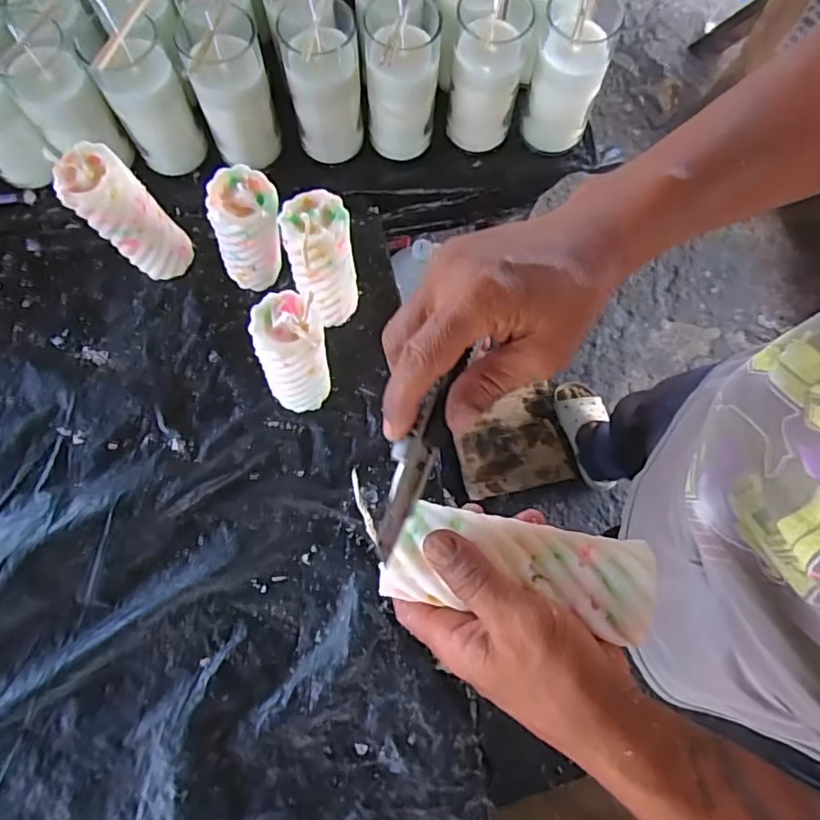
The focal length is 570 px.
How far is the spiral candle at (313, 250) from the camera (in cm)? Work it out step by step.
Edges: (309, 190), (332, 327)
True size ≈ 12.1 cm
Size in the image = √((332 − 309)² + (327 − 190)²) = 139 px
Distance from the camera = focal length × true size ÷ size in the image = 570 × 12.1 ÷ 139 = 49.6 cm
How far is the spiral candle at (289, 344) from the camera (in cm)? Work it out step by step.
Edges: (274, 292), (311, 411)
True size ≈ 10.3 cm
Size in the image = √((311 − 274)² + (411 − 292)²) = 125 px
Distance from the camera = focal length × true size ÷ size in the image = 570 × 10.3 ÷ 125 = 47.0 cm
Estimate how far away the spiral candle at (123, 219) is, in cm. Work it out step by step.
Edges: (63, 153), (183, 274)
True size ≈ 15.0 cm
Size in the image = √((183 − 63)² + (274 − 153)²) = 170 px
Distance from the camera = focal length × true size ÷ size in the image = 570 × 15.0 ÷ 170 = 50.3 cm
